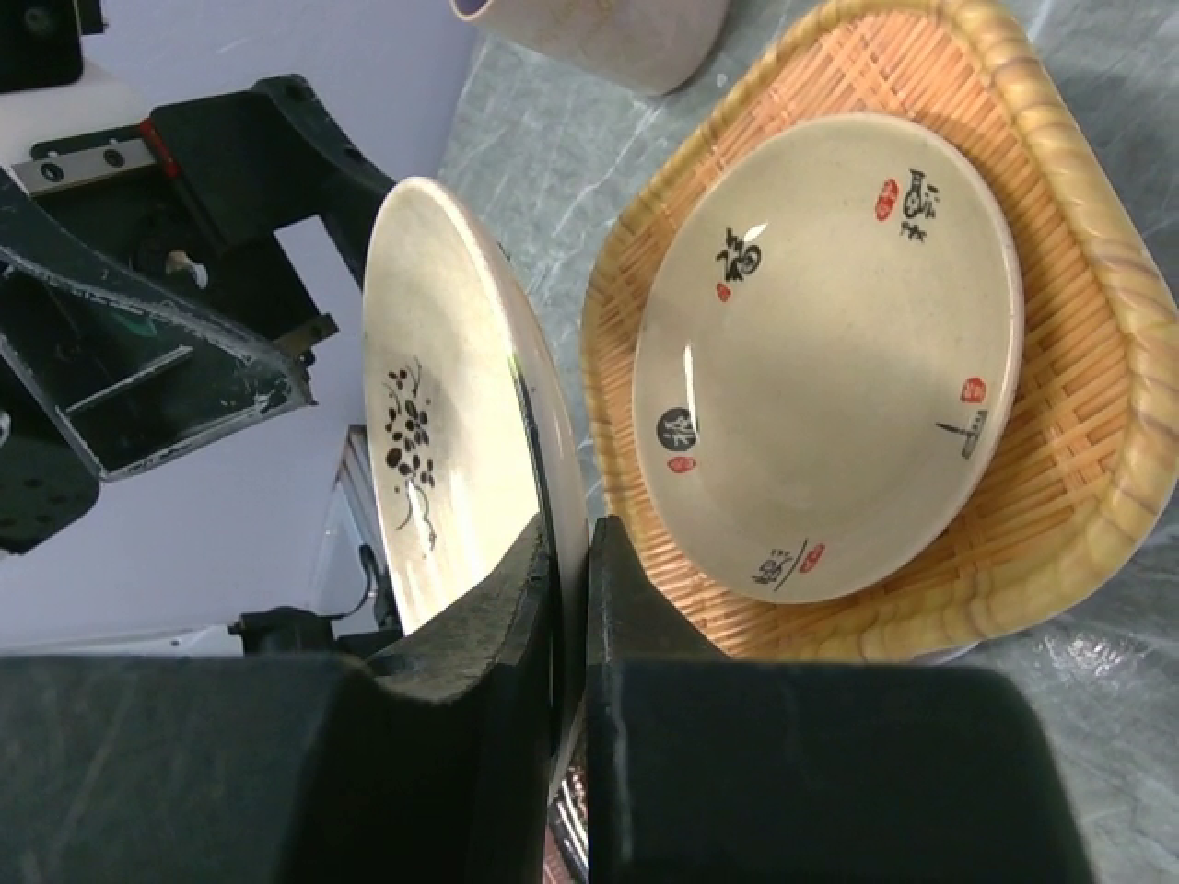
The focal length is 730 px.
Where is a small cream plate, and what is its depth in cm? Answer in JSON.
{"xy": [833, 330], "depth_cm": 22.5}
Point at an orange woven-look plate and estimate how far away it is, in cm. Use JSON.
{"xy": [1078, 483], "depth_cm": 16.0}
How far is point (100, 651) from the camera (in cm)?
78.4
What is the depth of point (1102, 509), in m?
0.152
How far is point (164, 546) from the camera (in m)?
0.783
